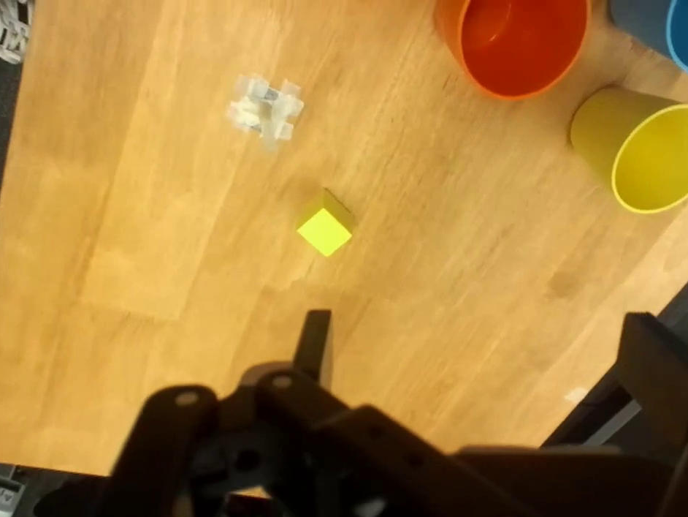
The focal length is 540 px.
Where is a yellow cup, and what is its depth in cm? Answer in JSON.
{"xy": [658, 152], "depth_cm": 40.4}
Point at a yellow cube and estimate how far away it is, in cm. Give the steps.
Pixel: (327, 224)
Edge pixels: (308, 207), (345, 242)
Size in pixels = √((345 - 308)² + (242 - 207)²) = 51 px
Physical size ≈ 3.9 cm
Depth = focal length · physical size / size in pixels = 540 · 3.9 / 51 = 41.3 cm
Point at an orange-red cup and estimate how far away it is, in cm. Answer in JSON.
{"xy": [515, 39], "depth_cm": 35.3}
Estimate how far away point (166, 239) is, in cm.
41.7
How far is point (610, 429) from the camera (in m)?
1.778
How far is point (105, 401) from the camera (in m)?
0.492
